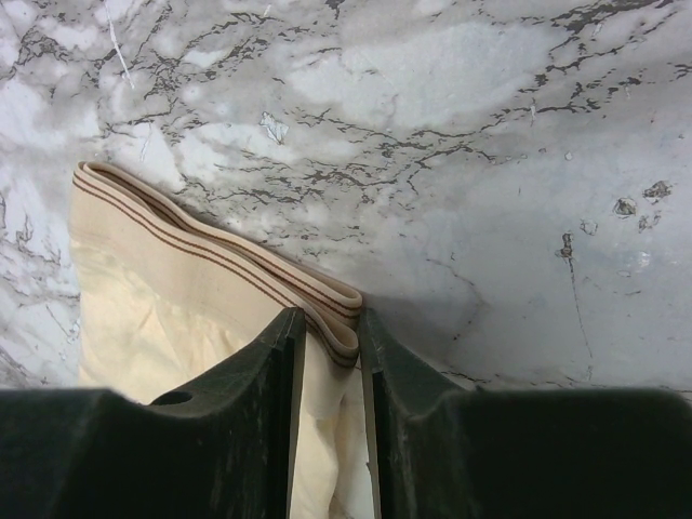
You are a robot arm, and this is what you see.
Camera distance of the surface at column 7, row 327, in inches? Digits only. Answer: 13.0
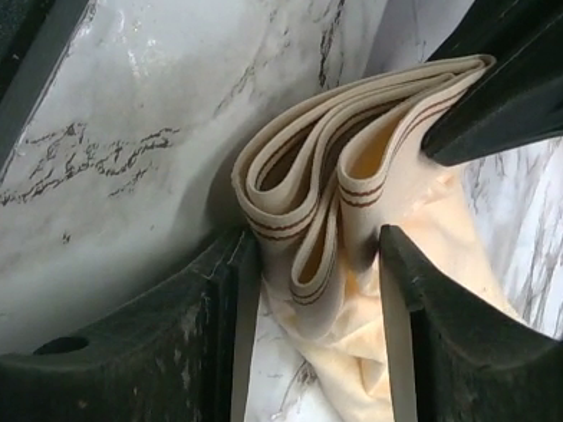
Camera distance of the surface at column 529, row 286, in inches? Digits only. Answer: 13.0
